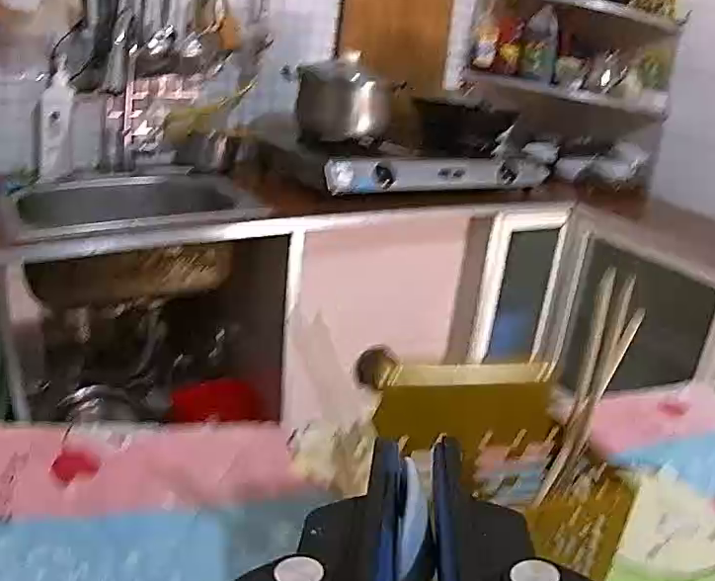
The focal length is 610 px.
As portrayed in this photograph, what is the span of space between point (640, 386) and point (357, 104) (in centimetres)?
109.6

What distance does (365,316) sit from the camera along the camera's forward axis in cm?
145.7

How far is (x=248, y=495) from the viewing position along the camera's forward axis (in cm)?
42.7

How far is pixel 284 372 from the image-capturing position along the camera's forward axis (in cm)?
131.5

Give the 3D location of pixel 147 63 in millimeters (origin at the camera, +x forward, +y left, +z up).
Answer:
(1329, 508, 538)

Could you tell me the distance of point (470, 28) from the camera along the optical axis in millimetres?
1980

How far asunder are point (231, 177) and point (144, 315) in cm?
39.3

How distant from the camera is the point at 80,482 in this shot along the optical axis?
411mm

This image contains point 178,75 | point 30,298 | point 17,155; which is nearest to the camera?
point 30,298

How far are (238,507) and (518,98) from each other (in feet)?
6.895

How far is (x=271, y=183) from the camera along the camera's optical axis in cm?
142.1

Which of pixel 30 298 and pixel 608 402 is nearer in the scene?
pixel 608 402

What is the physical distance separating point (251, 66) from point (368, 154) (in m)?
0.456

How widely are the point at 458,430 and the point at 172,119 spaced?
1.357 meters

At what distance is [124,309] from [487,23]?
1.505 metres

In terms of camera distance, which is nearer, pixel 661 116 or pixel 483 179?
pixel 483 179

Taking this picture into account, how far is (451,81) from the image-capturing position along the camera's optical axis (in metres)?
2.002

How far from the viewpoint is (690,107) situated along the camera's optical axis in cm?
185.4

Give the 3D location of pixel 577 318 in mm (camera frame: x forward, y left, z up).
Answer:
(1759, -660, -83)

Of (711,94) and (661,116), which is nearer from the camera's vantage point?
(711,94)

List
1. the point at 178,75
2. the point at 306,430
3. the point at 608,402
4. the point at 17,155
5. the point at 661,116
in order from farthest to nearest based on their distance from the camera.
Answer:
the point at 661,116 → the point at 178,75 → the point at 17,155 → the point at 608,402 → the point at 306,430

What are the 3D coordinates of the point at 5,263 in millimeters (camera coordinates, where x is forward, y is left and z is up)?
(858, 563, 46)

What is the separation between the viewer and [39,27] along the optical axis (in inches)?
44.79
